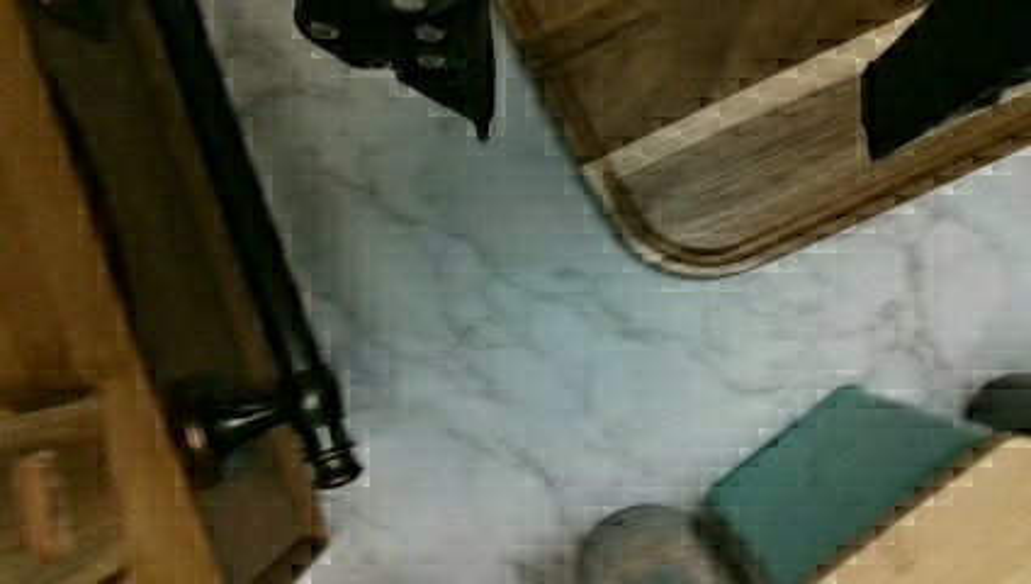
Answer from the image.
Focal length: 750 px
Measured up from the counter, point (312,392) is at 8.5 cm.
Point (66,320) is 13.0 cm above the counter.
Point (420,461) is 0.0 cm above the counter.
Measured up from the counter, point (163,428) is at 12.7 cm.
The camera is 42.6 cm above the counter.
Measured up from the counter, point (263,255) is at 8.3 cm.
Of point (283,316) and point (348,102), point (283,316) is higher.
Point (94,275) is 13.0 cm above the counter.
